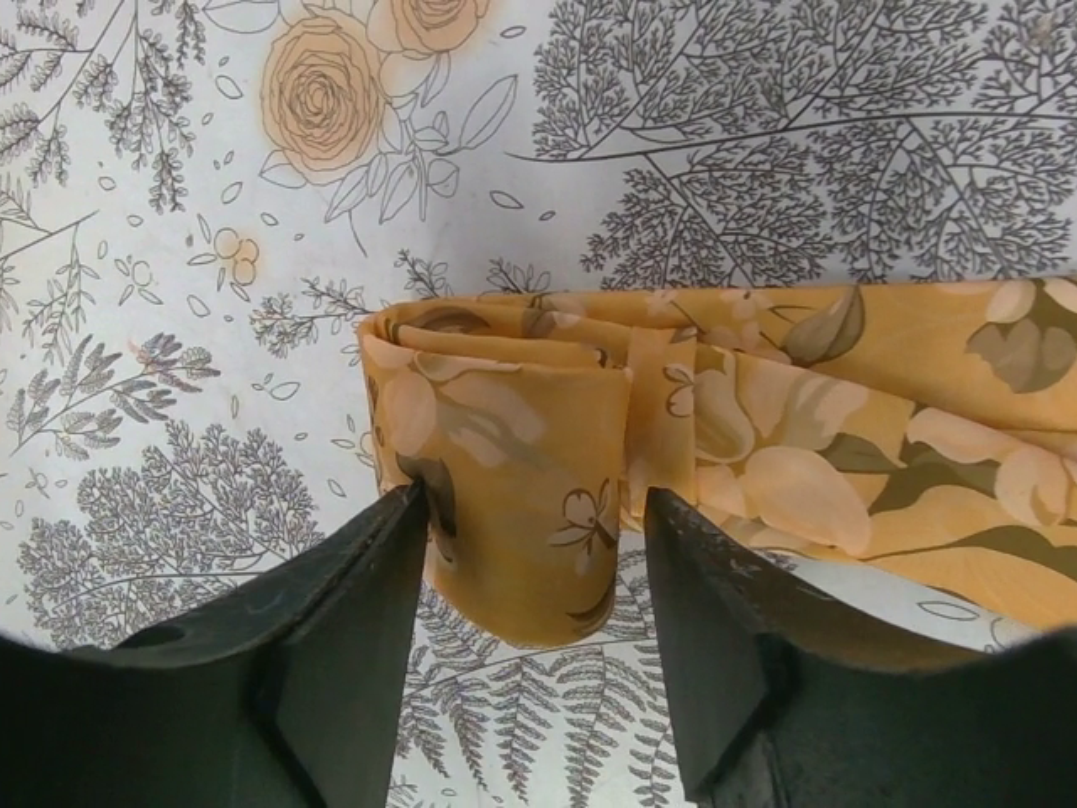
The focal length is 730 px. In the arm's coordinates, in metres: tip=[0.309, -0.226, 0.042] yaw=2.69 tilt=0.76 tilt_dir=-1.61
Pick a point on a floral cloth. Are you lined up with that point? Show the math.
Floral cloth: pixel (978, 436)
Where the gripper would land if lowered straight down: (533, 502)
Error right in the picture ≈ 0.084 m
Error up in the picture ≈ 0.015 m
Picture right, in the arm's axes = (cos(yaw), sin(yaw)) = (cos(2.69), sin(2.69)) = (-0.900, 0.436)
Picture up, in the arm's axes = (-sin(yaw), cos(yaw)) = (-0.436, -0.900)
Move = error right * picture right + error up * picture up = 0.084 * (-0.900, 0.436) + 0.015 * (-0.436, -0.900) = (-0.082, 0.023) m
New position = tip + move = (0.309, -0.226) + (-0.082, 0.023) = (0.227, -0.203) m
Distance to move = sqrt((-0.082)^2 + 0.023^2) = 0.085 m
Lined up (within 0.02 m)? 0.085 >= 0.02, so no
